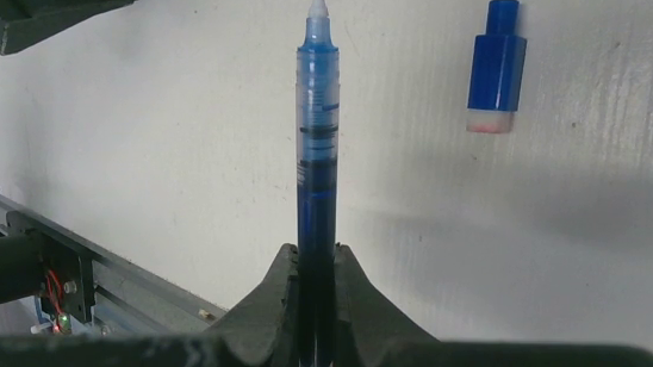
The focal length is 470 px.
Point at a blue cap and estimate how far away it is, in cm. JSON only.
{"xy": [501, 50], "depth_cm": 13.9}
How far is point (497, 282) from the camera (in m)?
0.162
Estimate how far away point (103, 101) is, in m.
0.337
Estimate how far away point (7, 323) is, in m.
0.663
